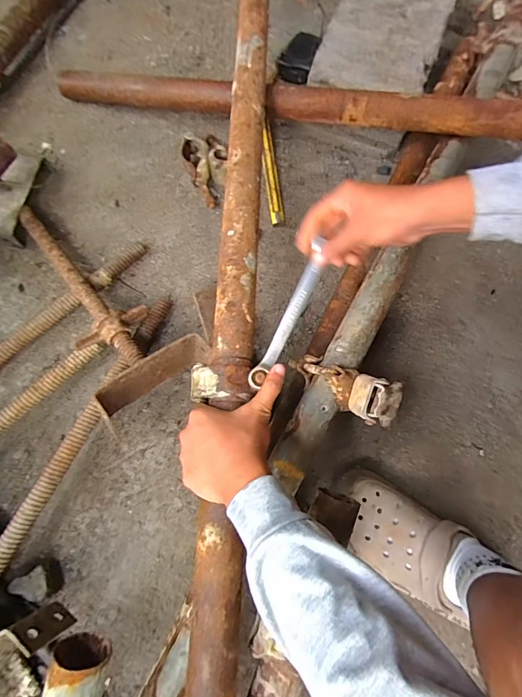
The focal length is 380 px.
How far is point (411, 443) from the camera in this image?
0.58 meters

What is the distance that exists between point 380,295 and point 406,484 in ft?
0.94

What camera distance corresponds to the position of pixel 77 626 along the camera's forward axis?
511 millimetres

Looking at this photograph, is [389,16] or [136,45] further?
[136,45]

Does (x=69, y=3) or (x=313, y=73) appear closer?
(x=313, y=73)

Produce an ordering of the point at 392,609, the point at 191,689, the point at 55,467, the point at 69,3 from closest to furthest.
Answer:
the point at 392,609 < the point at 191,689 < the point at 55,467 < the point at 69,3

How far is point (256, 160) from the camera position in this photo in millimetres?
520

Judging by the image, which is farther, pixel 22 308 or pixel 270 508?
pixel 22 308

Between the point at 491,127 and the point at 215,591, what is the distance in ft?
2.21

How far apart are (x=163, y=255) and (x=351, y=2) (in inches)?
20.51

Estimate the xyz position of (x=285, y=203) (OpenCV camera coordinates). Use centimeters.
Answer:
(4.4, -26.1, 68.9)

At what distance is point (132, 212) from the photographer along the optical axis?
2.225ft

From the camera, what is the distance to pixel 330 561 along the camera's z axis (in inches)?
11.59

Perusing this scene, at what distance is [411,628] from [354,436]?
31.7 cm

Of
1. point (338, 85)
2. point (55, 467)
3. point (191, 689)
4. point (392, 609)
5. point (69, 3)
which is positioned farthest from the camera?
point (69, 3)

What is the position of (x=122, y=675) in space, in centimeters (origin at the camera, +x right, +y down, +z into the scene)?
(-18.4, 43.3, 50.6)

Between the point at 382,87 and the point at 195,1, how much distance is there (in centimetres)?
50.4

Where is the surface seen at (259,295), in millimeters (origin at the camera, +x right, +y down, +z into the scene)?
(-2, -89, 641)

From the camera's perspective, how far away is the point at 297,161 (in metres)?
0.71

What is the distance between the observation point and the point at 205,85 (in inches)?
24.97

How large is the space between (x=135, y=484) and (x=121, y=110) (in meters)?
0.68

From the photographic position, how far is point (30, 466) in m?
0.57

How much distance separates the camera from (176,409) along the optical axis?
0.59m
